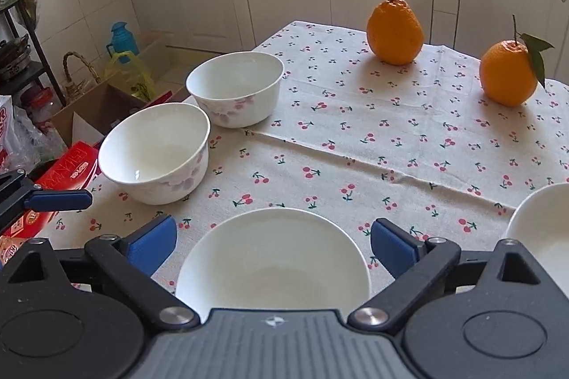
How wide must the gripper open to fit around the plain white bowl at x=235, y=87? Use a full sentence.
The physical width of the plain white bowl at x=235, y=87 comes out to 10.0 centimetres.
Which is the far one, the cherry-print cloth at x=363, y=138 or the plain white bowl at x=235, y=87? Use a full sentence.
Of the cherry-print cloth at x=363, y=138 and the plain white bowl at x=235, y=87, the camera is farther from the plain white bowl.
